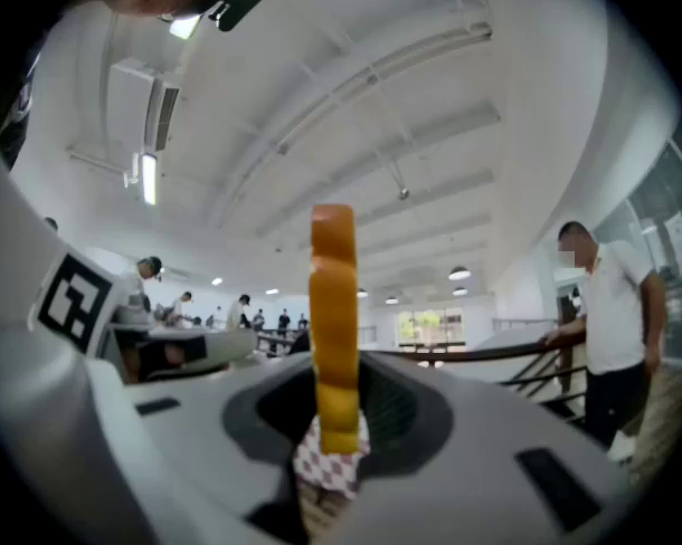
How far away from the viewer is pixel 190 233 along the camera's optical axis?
3.708 m

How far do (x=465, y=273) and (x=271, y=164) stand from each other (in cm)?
464.4

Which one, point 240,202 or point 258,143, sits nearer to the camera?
point 258,143

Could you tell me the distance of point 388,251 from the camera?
557.6 centimetres

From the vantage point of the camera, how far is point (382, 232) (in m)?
4.751

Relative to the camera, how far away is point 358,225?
427.5cm

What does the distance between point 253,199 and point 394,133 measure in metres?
2.907

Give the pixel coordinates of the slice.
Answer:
[334,316]

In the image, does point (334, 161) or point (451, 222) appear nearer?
point (334, 161)

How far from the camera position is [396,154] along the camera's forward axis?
2179 millimetres

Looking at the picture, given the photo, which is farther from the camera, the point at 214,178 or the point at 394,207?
the point at 394,207

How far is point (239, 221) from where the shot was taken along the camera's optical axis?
12.589 feet

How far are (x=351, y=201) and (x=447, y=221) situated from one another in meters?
2.635

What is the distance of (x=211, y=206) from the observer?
2952mm

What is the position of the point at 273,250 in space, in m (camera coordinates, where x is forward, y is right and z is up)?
(5.050, -2.124, 0.688)

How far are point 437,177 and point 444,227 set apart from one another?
1.864m

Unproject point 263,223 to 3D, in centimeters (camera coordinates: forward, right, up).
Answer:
(408.5, -203.1, 127.8)

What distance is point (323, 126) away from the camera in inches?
74.28
